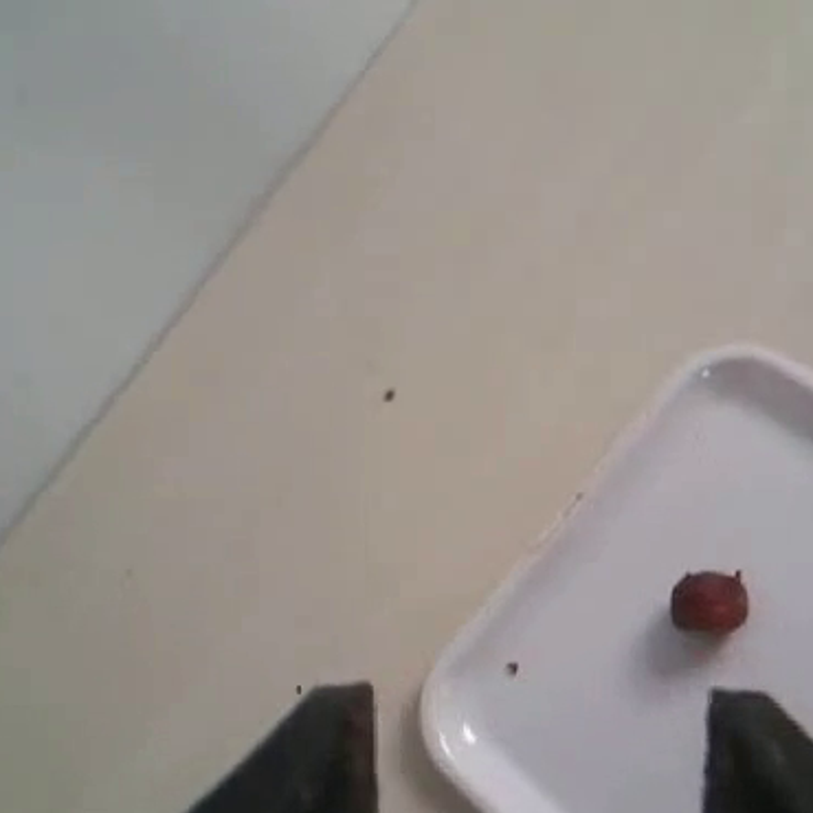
**If this photo were printed as a transparency, would the wrinkled reddish-brown date appear on the right or left when viewed face-up?**
Right.

**If the robot shifts sideways to the camera's left, does it go away from or toward the wrinkled reddish-brown date?**
Away from.

